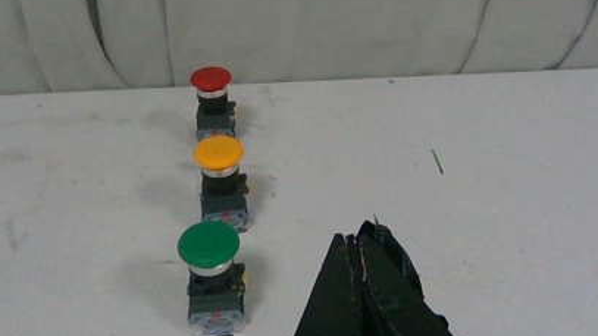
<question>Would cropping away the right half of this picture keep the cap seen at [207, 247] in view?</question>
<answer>yes</answer>
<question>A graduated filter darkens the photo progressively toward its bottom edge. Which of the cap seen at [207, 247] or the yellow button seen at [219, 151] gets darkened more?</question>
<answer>the cap</answer>
